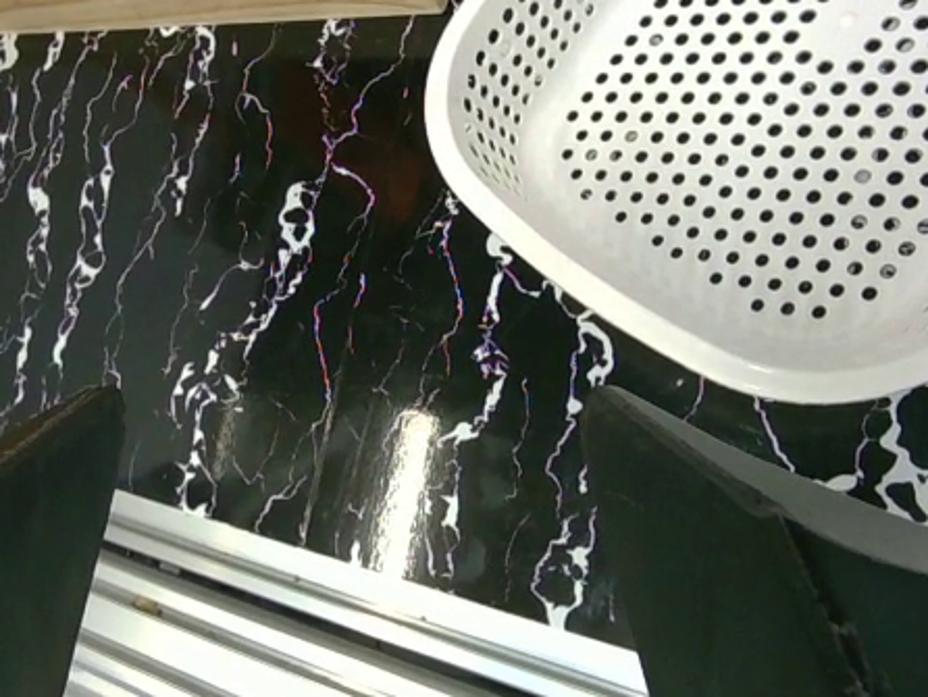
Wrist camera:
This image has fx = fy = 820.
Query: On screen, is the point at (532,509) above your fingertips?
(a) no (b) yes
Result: a
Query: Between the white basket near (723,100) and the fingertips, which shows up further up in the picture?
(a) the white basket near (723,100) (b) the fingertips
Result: a
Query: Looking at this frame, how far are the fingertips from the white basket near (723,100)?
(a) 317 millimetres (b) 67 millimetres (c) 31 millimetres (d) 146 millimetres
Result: a
